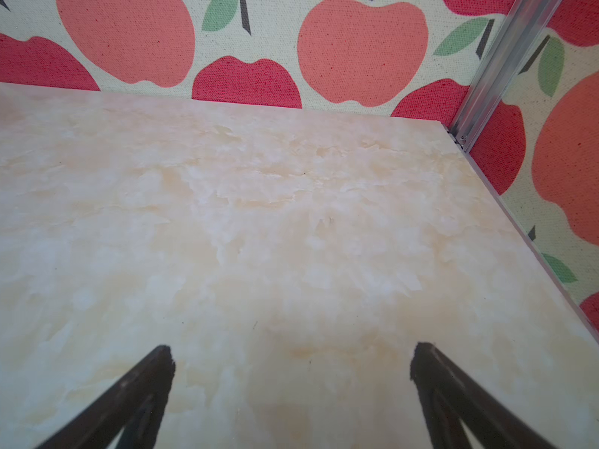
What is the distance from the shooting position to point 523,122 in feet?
1.21

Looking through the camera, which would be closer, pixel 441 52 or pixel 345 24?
pixel 345 24

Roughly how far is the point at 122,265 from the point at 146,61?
349 millimetres

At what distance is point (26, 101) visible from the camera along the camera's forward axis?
1.080ft

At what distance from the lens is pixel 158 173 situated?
26.3 centimetres

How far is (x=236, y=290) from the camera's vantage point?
190 millimetres

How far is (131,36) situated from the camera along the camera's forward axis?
362mm

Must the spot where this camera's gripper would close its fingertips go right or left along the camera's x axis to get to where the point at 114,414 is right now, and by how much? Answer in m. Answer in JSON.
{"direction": "left", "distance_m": 0.048}

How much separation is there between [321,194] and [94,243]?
209mm

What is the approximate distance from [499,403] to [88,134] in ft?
1.35

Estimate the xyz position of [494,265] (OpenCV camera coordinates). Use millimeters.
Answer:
(173, 34, 231)

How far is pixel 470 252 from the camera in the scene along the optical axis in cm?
23.8

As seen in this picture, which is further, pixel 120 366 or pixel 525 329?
pixel 525 329

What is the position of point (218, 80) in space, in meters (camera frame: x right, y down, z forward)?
(-0.135, -0.223, 0.405)

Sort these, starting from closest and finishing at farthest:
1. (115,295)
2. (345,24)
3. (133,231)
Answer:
(115,295)
(133,231)
(345,24)

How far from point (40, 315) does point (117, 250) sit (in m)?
0.06

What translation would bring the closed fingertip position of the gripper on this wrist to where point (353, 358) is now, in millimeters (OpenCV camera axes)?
(38, 34, 72)

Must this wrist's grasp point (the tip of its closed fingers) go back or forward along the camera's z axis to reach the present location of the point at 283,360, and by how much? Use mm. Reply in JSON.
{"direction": "forward", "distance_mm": 67}

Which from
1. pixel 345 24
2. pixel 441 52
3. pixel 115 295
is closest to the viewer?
pixel 115 295

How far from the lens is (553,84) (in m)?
0.33

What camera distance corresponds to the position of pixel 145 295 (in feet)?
0.59

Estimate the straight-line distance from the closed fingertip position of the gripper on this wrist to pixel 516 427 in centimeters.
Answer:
6.4

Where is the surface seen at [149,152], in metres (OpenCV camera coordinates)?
(-0.175, -0.078, 0.284)

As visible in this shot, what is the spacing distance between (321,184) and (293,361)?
0.565ft

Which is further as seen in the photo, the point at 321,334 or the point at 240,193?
the point at 240,193

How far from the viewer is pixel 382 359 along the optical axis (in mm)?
170

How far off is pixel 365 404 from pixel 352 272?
8.5cm
